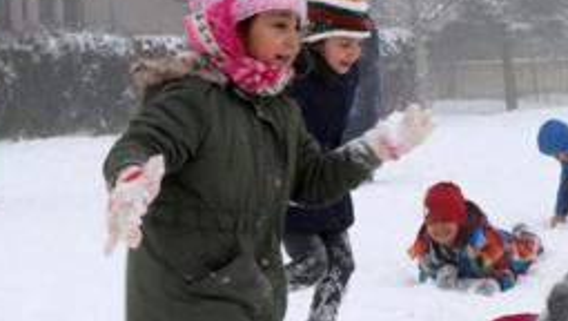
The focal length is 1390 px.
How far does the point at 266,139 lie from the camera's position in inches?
152

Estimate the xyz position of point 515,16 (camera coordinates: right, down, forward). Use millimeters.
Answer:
(6841, -4271, 40959)

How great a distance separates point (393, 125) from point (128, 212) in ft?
3.60

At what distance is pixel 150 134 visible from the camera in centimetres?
353

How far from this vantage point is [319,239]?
5920mm

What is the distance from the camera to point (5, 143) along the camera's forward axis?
2033cm

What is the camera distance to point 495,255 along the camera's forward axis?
7578mm

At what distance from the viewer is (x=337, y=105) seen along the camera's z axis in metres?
5.77

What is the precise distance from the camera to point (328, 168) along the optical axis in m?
4.08

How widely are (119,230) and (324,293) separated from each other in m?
2.75

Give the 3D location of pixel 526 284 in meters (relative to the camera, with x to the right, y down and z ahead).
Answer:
(1.35, 0.69, 7.68)

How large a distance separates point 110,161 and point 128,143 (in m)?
0.09

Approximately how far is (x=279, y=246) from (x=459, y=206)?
151 inches

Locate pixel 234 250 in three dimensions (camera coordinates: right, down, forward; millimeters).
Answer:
(-129, 240, 3727)

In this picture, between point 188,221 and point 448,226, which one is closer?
point 188,221

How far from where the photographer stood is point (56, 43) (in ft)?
72.6

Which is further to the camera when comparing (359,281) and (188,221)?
(359,281)

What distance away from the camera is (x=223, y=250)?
12.2 feet

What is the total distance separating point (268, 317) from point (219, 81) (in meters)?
0.65

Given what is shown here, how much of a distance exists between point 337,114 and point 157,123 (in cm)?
225
